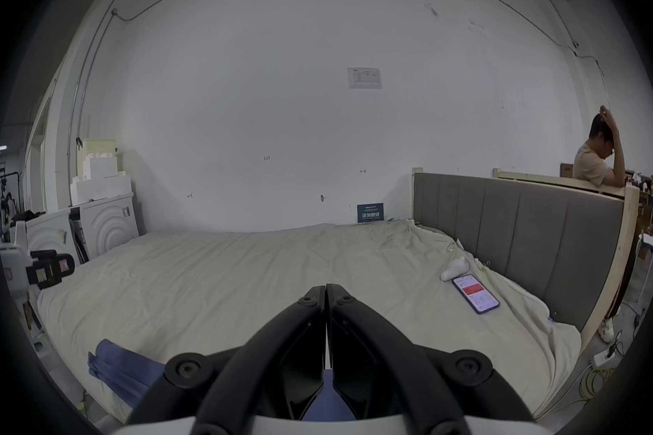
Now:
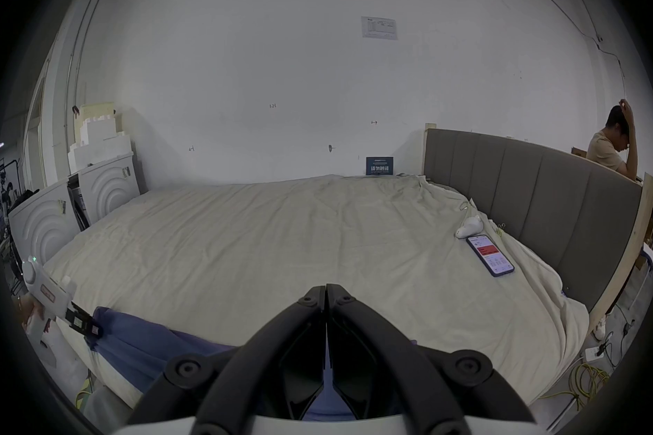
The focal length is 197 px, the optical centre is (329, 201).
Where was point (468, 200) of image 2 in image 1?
[455, 241]
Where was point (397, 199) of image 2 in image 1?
[386, 246]
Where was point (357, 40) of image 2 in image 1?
[344, 91]
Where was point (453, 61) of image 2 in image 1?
[436, 102]
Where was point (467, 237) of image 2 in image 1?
[453, 279]
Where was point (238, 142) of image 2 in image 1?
[235, 192]
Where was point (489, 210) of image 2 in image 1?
[475, 249]
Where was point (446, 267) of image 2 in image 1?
[430, 311]
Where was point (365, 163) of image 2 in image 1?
[357, 211]
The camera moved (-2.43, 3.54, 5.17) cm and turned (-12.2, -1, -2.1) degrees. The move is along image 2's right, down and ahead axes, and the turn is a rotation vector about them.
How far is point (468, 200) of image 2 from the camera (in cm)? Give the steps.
In image 1: (455, 241)
Lens distortion: too large to triangulate
Depth by eye ≈ 66.7 cm
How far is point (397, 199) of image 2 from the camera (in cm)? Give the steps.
In image 1: (386, 246)
Lens distortion: small
Corrected for the turn = (386, 246) rotated by (12.2, 1, 2.1) degrees = (387, 205)
Parallax in x = 387 - 397 = -10 px
Pixels from centre = 387 - 329 = 58 px
Depth = (focal length * move right - pixels from centre * move ahead) / parallax = (197 * (-2.43) - 58 * 5.17) / (-10) = (-478.71 - 299.86) / (-10) = -778.57 / (-10) = 77.9 cm
